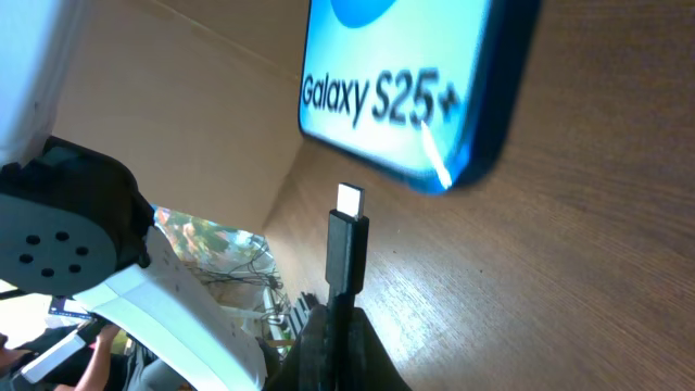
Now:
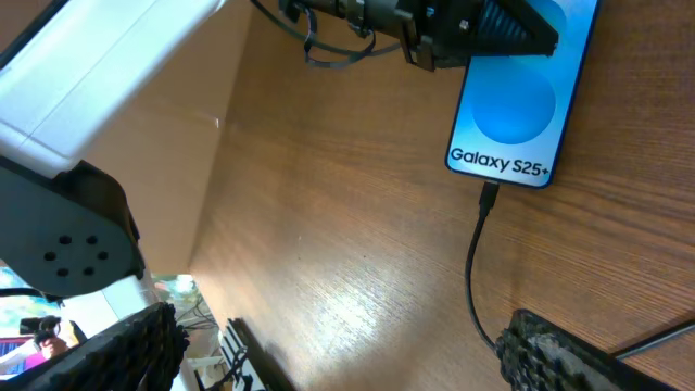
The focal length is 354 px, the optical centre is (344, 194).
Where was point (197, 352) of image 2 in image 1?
[242, 303]
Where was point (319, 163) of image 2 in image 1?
hidden
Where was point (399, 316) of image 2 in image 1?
[517, 350]
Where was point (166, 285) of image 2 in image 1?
[227, 235]
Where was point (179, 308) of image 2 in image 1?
[234, 260]
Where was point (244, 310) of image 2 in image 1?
[319, 287]
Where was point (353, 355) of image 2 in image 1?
[446, 373]
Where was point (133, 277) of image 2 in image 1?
moved
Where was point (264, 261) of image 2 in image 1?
hidden
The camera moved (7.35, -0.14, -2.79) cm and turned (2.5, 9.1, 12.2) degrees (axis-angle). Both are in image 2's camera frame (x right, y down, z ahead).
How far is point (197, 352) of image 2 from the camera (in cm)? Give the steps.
Same point in image 1: (242, 303)
Lens distortion: small
Without the rotation = (242, 303) rotated by (-2.5, -9.1, -12.2) degrees = (206, 354)
Shift in x = 206 − 197 = 9 px, too small to triangulate
Estimated depth ≈ 243.4 cm
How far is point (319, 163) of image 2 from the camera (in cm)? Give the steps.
Same point in image 1: hidden, so can't triangulate
Estimated depth ≈ 50.8 cm
